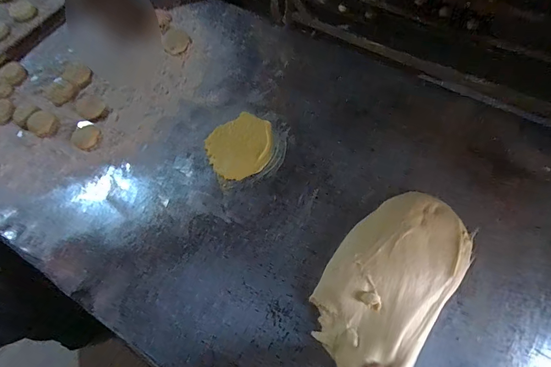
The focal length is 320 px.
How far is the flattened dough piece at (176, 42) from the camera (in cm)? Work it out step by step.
Opposite edges: (185, 31), (166, 52)
Physical size ≈ 6.0 cm
Size in the image = √((185 - 166)² + (52 - 31)²) = 28 px
Depth = focal length × physical size / size in the image = 320 × 6.0 / 28 = 68.6 cm
